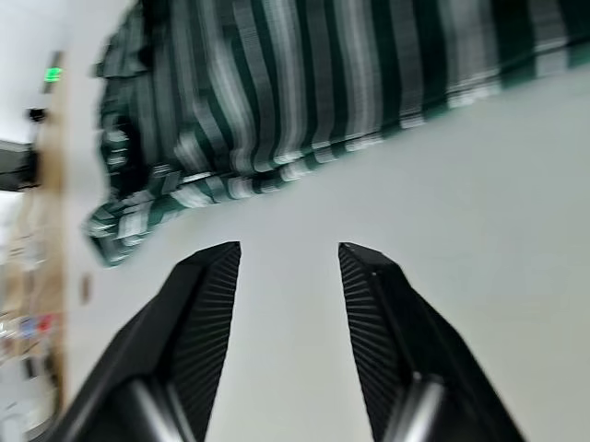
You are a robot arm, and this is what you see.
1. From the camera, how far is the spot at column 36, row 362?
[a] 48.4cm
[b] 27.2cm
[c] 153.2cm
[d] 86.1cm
[a]
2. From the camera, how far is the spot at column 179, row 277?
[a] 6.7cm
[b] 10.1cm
[a]
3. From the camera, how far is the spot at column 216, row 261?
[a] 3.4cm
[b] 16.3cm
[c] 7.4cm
[c]
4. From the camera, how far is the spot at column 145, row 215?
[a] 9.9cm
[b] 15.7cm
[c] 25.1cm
[c]
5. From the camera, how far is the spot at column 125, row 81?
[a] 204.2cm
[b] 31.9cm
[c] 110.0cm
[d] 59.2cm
[b]
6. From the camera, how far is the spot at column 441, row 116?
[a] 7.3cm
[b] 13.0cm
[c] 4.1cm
[b]
